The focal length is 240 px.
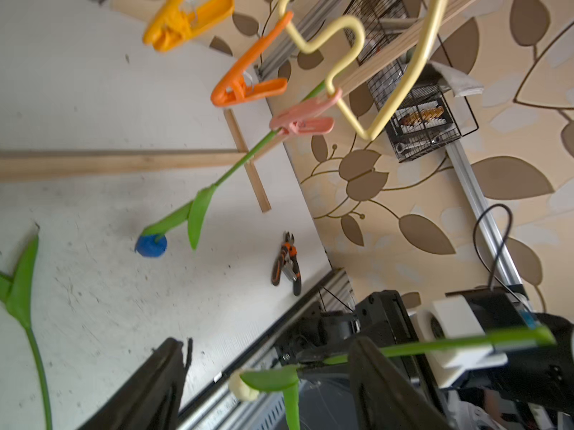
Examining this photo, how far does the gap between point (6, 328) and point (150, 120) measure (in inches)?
14.44

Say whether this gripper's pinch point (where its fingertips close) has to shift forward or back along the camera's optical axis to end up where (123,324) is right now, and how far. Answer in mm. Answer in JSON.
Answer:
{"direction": "forward", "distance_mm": 233}

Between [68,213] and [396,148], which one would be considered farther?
[396,148]

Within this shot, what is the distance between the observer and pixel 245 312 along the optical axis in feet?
1.619

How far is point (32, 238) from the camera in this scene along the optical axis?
0.281 m

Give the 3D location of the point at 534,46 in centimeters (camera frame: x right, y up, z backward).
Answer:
(50.0, 32.3, -52.8)

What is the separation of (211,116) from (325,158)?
40.5 cm

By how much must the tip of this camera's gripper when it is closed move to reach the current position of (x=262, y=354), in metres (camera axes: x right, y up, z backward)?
(-0.044, -0.218, -0.397)

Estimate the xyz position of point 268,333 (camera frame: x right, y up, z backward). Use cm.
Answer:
(-4.1, -24.2, -52.4)

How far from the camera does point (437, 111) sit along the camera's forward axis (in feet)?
1.890

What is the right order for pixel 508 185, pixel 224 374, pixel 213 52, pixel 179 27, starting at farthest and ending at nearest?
1. pixel 213 52
2. pixel 508 185
3. pixel 224 374
4. pixel 179 27

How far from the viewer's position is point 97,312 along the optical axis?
12.20 inches

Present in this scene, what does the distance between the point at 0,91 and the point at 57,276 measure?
251mm

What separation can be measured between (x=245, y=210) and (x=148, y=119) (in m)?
0.271

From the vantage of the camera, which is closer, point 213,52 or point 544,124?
point 544,124

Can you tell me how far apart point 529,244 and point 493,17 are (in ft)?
1.567

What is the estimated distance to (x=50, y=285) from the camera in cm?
28.2

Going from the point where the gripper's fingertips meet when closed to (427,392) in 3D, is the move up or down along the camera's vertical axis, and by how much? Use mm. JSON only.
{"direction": "down", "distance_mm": 80}

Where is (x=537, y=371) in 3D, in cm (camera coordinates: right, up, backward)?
(19.0, -11.1, -19.9)

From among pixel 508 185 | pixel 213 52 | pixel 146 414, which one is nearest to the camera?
pixel 146 414

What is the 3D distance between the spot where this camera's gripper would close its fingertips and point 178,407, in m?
0.038

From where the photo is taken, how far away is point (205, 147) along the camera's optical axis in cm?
54.6

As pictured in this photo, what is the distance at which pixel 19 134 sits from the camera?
0.985 feet

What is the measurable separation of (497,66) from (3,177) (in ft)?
2.967

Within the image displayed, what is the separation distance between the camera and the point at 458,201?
0.657 meters

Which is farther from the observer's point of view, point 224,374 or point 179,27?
point 224,374

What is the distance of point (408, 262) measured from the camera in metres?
0.749
